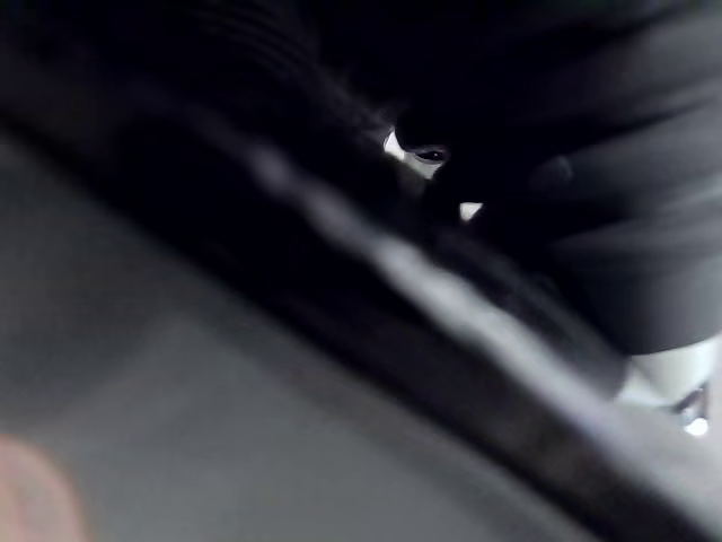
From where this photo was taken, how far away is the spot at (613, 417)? 5.5 cm
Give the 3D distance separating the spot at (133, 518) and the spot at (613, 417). 7.6 cm
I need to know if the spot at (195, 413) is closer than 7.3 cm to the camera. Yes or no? Yes
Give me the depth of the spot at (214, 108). 5.7 cm
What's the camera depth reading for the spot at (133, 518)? 5.1 cm
